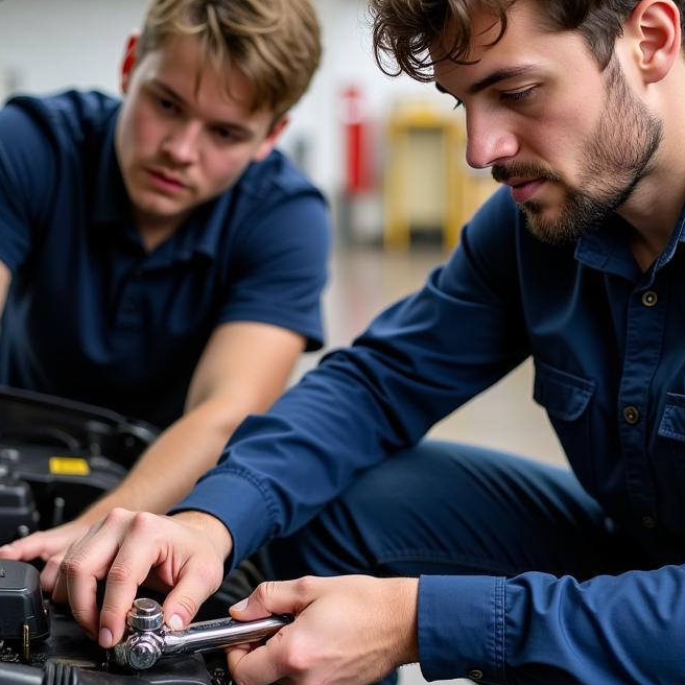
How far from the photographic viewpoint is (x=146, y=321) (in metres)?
2.06

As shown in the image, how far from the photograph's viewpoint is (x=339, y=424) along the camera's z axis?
1499mm

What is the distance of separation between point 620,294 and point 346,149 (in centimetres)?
1347

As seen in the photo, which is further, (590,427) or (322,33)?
(322,33)

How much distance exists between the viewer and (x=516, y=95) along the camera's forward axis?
1.19 metres

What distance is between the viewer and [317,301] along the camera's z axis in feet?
6.61

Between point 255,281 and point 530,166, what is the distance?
0.82 m

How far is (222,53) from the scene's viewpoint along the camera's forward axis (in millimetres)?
1742

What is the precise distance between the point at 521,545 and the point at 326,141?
44.0 ft

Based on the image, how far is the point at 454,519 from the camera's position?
1.52 metres

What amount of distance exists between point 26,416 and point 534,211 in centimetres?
94

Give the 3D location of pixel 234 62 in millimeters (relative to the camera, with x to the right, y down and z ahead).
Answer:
(-156, -403, 1749)

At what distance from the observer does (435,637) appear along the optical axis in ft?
3.46

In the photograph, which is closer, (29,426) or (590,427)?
(590,427)

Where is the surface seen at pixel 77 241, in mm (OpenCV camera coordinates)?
(-443, -169, 2023)

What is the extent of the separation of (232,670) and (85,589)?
0.50 ft

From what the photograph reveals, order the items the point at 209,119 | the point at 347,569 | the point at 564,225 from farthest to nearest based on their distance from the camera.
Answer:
the point at 209,119
the point at 347,569
the point at 564,225

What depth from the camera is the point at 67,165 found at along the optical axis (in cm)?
203

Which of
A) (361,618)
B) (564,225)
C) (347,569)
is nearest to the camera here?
(361,618)

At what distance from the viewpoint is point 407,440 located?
62.9 inches

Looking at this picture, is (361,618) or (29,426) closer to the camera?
(361,618)

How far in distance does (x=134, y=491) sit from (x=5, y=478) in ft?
0.53

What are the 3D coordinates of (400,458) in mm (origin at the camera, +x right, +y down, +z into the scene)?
(76, 153, 1584)
